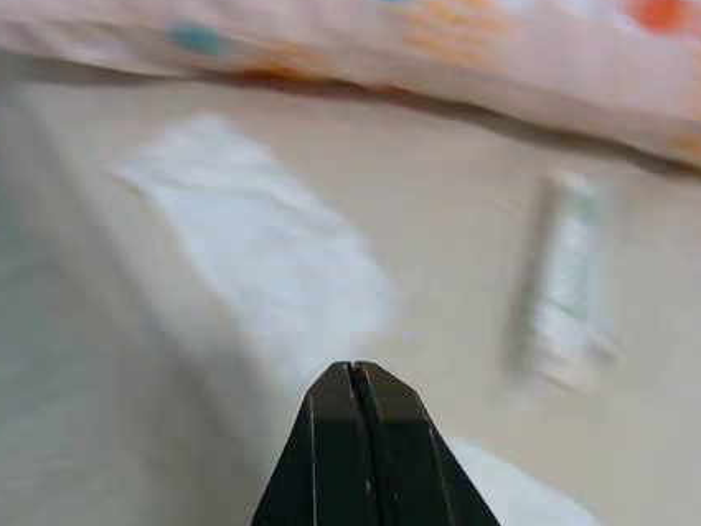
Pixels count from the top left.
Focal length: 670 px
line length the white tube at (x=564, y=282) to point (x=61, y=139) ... 31.3 centimeters
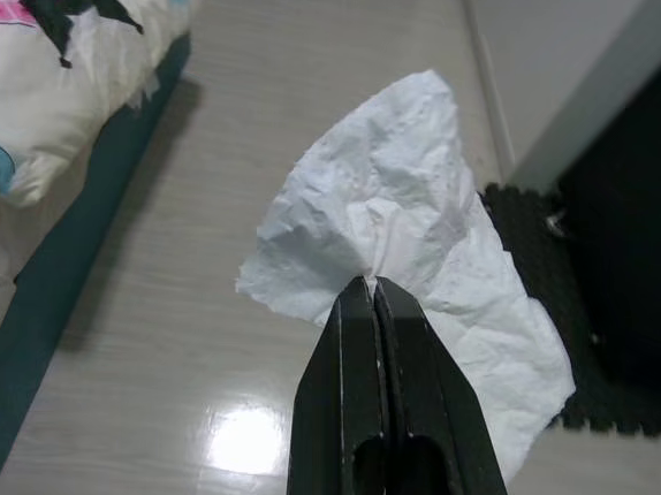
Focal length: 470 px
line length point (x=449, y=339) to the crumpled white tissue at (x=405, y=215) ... 3.7 centimeters
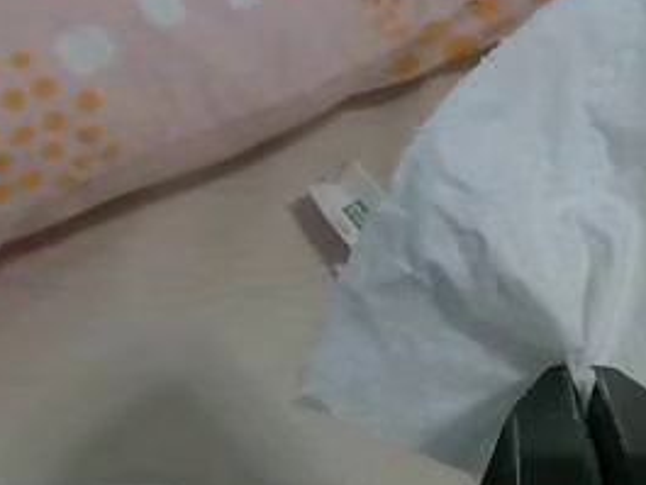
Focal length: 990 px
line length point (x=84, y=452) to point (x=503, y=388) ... 30.2 centimeters
